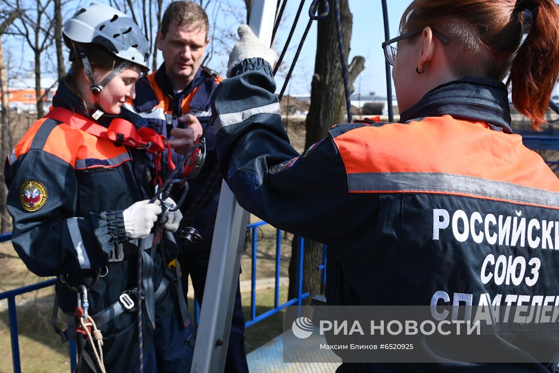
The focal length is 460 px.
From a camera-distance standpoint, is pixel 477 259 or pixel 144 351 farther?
pixel 144 351

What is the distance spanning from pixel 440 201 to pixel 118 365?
1553 mm

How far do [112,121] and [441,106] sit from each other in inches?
56.9

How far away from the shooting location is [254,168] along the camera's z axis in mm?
1148

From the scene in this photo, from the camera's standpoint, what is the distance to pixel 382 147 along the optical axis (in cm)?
100

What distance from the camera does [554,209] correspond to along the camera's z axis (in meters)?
1.11

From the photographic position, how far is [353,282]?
3.69 feet

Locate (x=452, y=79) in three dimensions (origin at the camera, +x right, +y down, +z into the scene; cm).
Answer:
(44, -27, 118)

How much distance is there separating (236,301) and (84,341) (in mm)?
1107

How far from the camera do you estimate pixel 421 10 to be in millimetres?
1200

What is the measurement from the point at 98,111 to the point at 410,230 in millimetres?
1539

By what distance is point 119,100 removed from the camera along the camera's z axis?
2073mm

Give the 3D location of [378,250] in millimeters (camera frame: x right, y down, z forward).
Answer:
(222, 143, 1026)

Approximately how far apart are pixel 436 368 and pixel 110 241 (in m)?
1.24

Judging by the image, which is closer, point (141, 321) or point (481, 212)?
point (481, 212)

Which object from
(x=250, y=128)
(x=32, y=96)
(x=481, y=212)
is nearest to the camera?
(x=481, y=212)

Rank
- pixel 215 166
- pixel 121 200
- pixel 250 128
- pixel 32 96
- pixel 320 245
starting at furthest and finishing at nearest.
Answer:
pixel 32 96
pixel 320 245
pixel 215 166
pixel 121 200
pixel 250 128

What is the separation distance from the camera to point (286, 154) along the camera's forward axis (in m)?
1.21

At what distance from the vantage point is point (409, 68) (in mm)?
1250

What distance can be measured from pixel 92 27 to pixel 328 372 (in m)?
2.47

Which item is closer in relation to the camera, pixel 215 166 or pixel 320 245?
pixel 215 166

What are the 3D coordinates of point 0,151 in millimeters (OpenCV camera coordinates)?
(-6136, -773, 10163)

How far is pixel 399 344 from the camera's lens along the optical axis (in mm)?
1202
